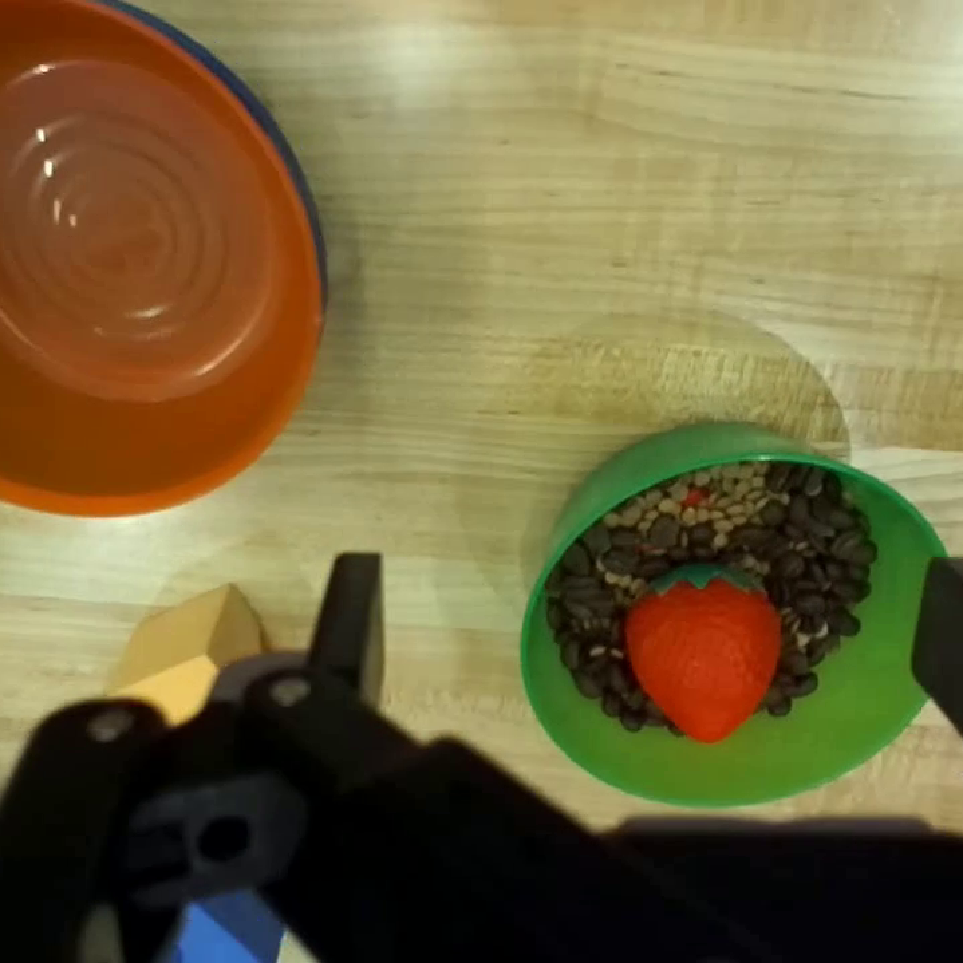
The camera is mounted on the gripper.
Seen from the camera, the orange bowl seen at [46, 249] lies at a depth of ten inches.
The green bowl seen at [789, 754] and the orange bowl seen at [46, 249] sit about ten inches from each other.
